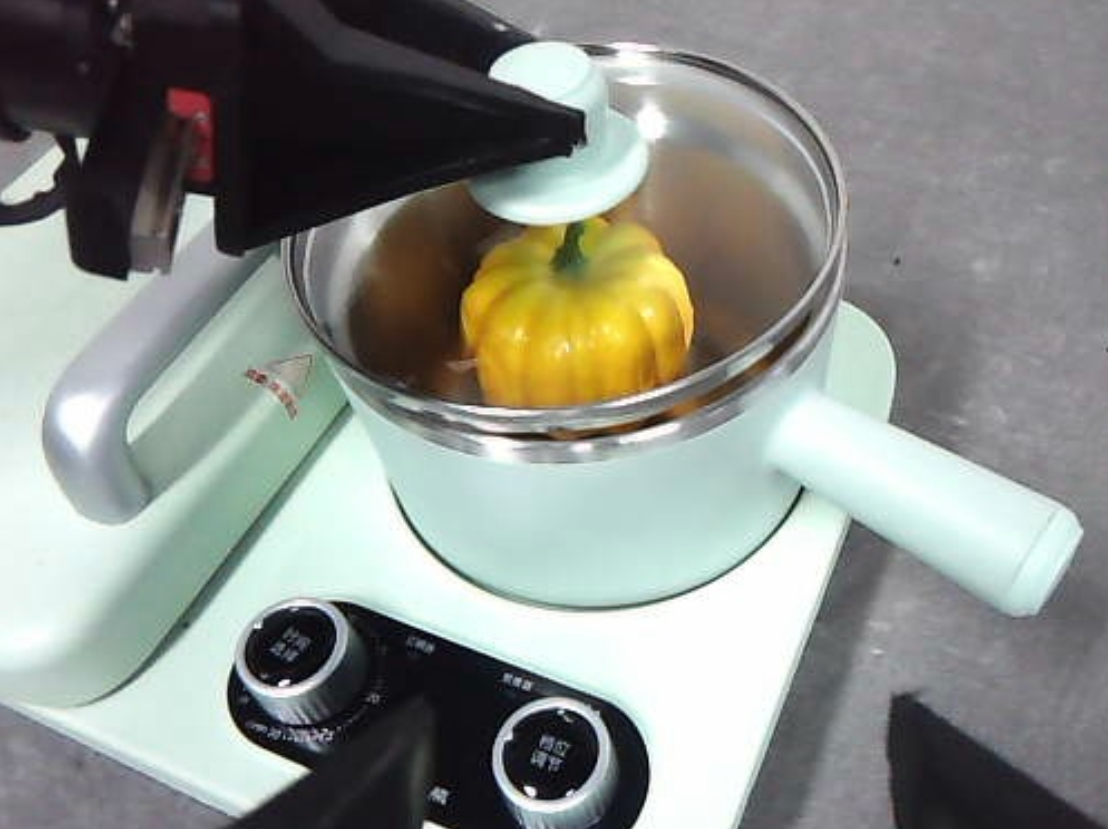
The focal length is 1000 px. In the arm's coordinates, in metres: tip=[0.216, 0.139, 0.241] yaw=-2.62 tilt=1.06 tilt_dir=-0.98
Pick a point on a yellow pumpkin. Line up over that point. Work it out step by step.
Yellow pumpkin: at (576, 315)
Where the gripper would land: below the picture
Error right in the picture ≈ -0.038 m
Error up in the picture ≈ 0.196 m
Picture right, in the arm's axes = (cos(yaw), sin(yaw)) = (cos(-2.62), sin(-2.62)) = (-0.867, -0.498)
Picture up, in the arm's axes = (-sin(yaw), cos(yaw)) = (0.498, -0.867)
Move = error right * picture right + error up * picture up = -0.038 * (-0.867, -0.498) + 0.196 * (0.498, -0.867) = (0.131, -0.151) m
Target = tip + move = (0.216, 0.139) + (0.131, -0.151) = (0.347, -0.012) m
Length of the move = sqrt(0.131^2 + (-0.151)^2) = 0.200 m
Lined up before the move (within 0.02 m)? 0.200 >= 0.02, so no
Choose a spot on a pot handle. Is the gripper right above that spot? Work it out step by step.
Pot handle: at (977, 527)
Where the gripper would land: below the picture
Error right in the picture ≈ 0.071 m
Error up in the picture ≈ 0.101 m
Picture right, in the arm's axes = (cos(yaw), sin(yaw)) = (cos(-2.62), sin(-2.62)) = (-0.867, -0.498)
Picture up, in the arm's axes = (-sin(yaw), cos(yaw)) = (0.498, -0.867)
Move = error right * picture right + error up * picture up = 0.071 * (-0.867, -0.498) + 0.101 * (0.498, -0.867) = (-0.011, -0.123) m
Target = tip + move = (0.216, 0.139) + (-0.011, -0.123) = (0.205, 0.016) m
Length of the move = sqrt((-0.011)^2 + (-0.123)^2) = 0.123 m
Lined up (within 0.02 m)? 0.123 >= 0.02, so no
